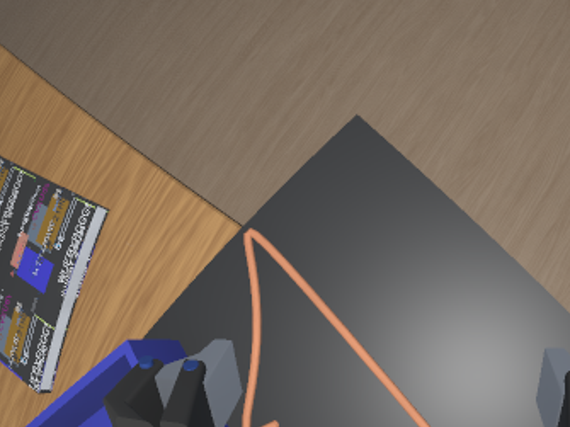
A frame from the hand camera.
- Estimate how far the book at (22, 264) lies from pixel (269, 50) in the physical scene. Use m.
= 1.001
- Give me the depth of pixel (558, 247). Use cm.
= 91.2
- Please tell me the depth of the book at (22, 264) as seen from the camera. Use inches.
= 15.5
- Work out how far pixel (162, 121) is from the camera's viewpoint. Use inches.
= 51.6
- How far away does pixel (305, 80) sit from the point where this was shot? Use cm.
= 119.9
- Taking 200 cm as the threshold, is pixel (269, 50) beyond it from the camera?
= No
